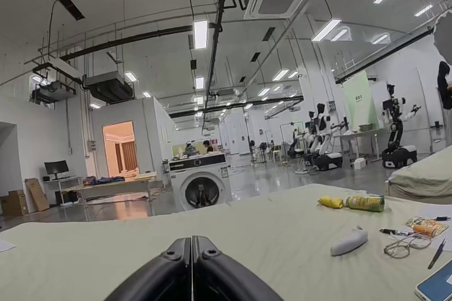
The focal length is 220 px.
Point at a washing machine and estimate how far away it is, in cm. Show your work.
Position in the image: (201, 182)
Edges: (172, 186), (228, 175)
Size in pixels = √((228 - 172)² + (186 - 175)²) = 57 px
Real size ≈ 58.2 cm
Distance = focal length · real size / size in pixels = 220 · 58.2 / 57 = 224.6 cm
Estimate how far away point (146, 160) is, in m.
7.049
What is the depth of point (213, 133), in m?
8.304
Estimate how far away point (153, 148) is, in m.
7.073
